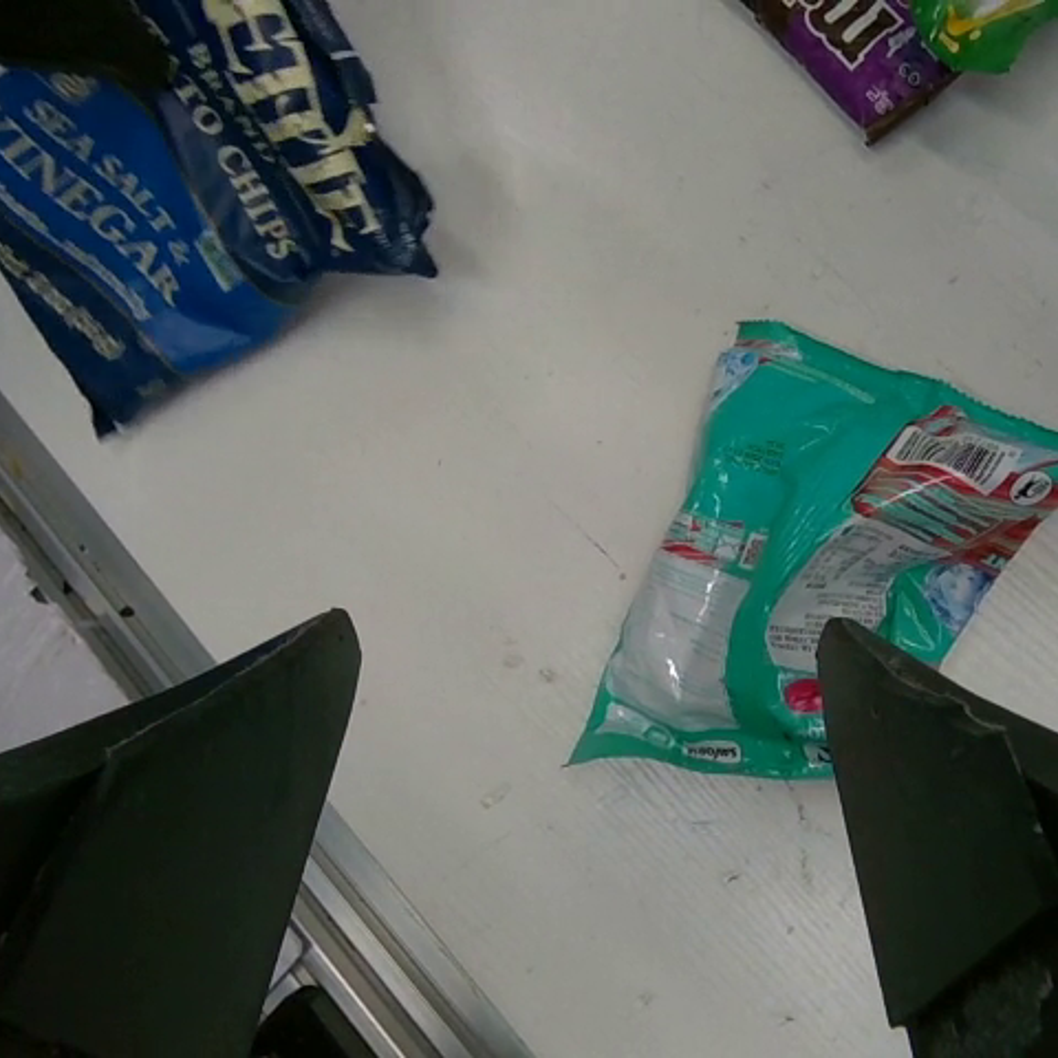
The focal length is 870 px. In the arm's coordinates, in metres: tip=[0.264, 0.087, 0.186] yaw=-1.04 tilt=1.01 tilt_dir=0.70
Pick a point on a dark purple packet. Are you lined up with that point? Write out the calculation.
Dark purple packet: pixel (865, 49)
Spot straight below the gripper: (707, 636)
Offset right in the image ≈ 0.053 m
Offset up in the image ≈ 0.204 m
Image right, in the arm's axes = (cos(yaw), sin(yaw)) = (cos(-1.04), sin(-1.04)) = (0.506, -0.862)
Image up, in the arm's axes = (-sin(yaw), cos(yaw)) = (0.862, 0.506)
Move = offset right × image right + offset up × image up = 0.053 × (0.506, -0.862) + 0.204 × (0.862, 0.506) = (0.203, 0.058) m
New position = tip + move = (0.264, 0.087) + (0.203, 0.058) = (0.467, 0.145) m
Length of the move = √(0.203² + 0.058²) = 0.211 m
Lined up (within 0.02 m)? 0.211 ≥ 0.02, so no
